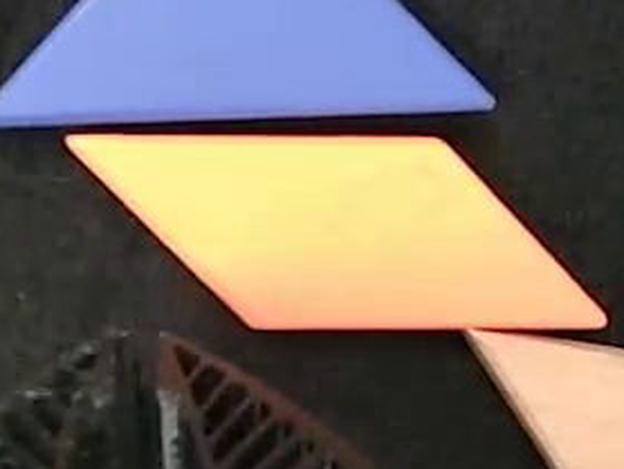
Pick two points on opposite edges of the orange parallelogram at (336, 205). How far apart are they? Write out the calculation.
Physical size ~ 2.6 cm
Edges: (335, 328), (337, 135)
Size in pixels = sqrt((337 - 335)**2 + (328 - 135)**2) = 193 px
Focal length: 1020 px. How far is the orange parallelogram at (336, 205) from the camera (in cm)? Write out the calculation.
Depth = focal length * physical size / size in pixels = 1020 * 2.6 / 193 = 13.7 cm
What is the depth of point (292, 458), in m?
0.11
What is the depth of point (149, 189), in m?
0.13
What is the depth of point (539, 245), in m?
0.14
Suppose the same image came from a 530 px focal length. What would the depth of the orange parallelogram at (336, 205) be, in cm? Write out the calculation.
Depth = focal length * physical size / size in pixels = 530 * 2.6 / 193 = 7.1 cm
